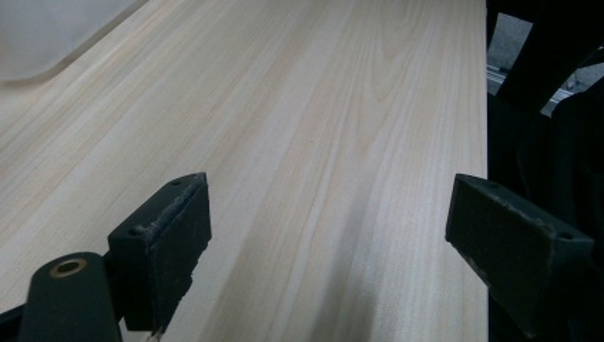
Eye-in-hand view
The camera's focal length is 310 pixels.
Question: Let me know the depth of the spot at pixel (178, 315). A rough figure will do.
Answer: around 114 millimeters

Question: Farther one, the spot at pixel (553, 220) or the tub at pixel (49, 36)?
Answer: the tub at pixel (49, 36)

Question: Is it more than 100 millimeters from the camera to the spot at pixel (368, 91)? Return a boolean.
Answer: true

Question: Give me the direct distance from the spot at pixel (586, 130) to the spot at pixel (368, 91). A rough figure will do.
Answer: around 208 millimeters

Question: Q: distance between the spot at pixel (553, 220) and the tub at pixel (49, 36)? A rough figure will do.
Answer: around 205 millimeters

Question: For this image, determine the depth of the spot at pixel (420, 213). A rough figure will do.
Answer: around 151 millimeters

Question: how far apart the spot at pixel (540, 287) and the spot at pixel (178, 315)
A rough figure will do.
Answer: around 111 millimeters

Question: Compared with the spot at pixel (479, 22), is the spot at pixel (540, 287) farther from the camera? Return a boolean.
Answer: false

